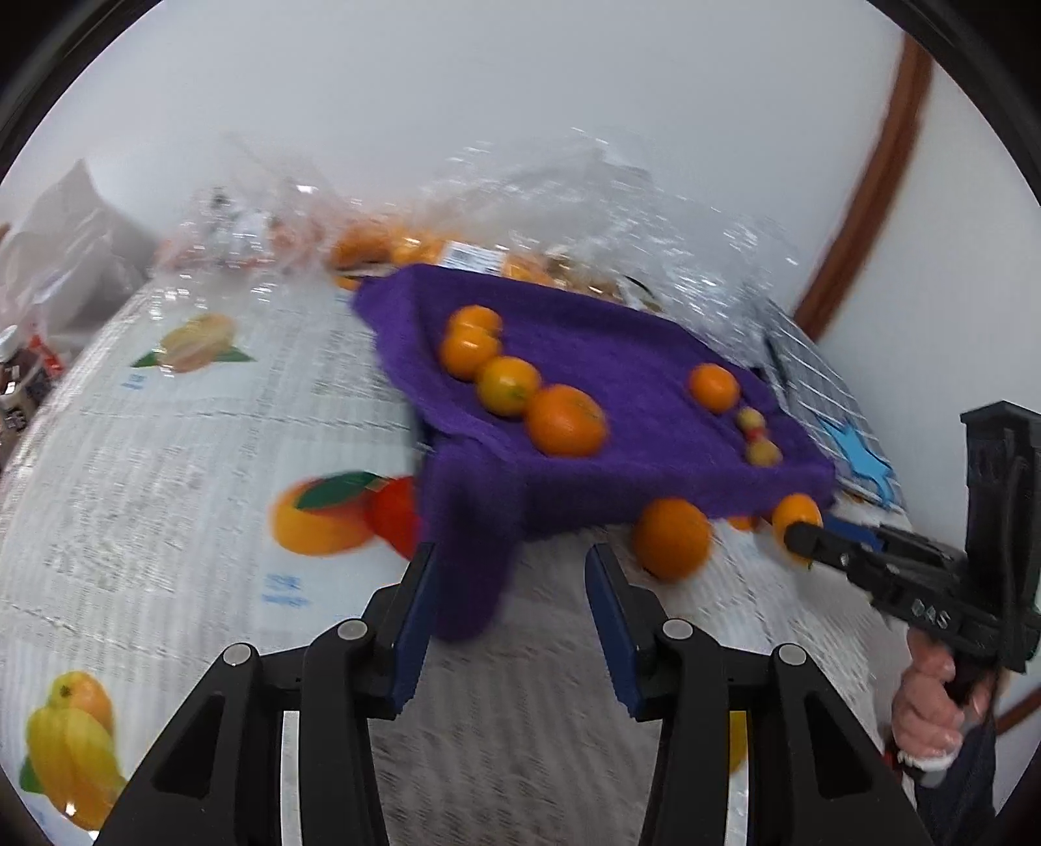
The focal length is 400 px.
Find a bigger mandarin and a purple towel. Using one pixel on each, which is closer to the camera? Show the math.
Bigger mandarin: pixel (565, 421), depth ≈ 19.1 cm
Purple towel: pixel (489, 492), depth ≈ 13.0 cm
Compare the depths: 13.0 < 19.1
Closer: purple towel
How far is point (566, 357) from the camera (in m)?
0.299
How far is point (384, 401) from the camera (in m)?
0.206
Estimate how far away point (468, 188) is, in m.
0.355
